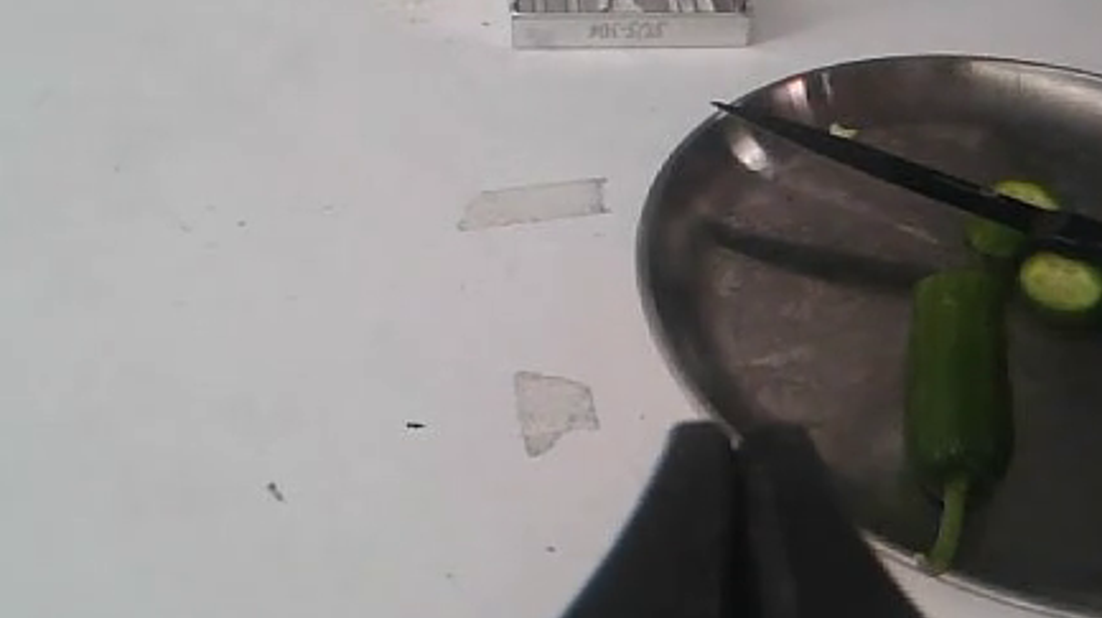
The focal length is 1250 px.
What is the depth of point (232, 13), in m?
0.511
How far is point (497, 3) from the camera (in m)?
0.537
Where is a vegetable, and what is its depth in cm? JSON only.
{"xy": [960, 408], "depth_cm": 32.8}
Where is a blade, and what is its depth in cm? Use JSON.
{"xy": [874, 161], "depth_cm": 41.7}
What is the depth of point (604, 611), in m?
0.083
